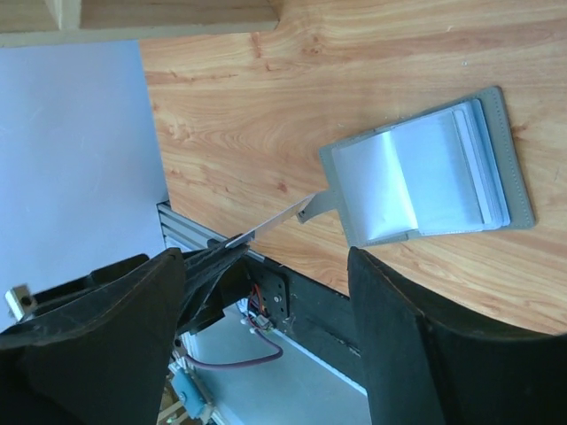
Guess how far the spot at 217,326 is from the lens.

0.759 m.

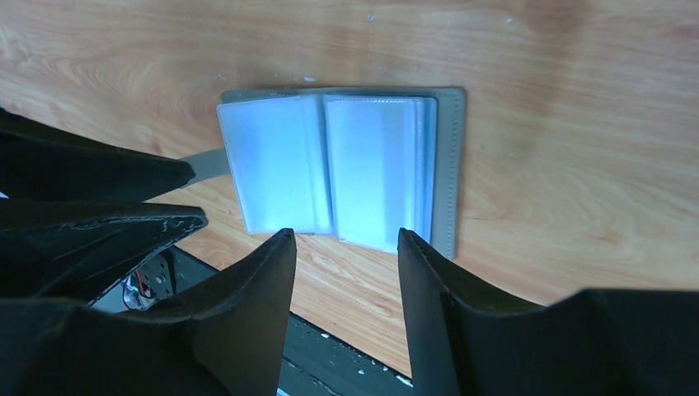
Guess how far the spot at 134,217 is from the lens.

0.154 m.

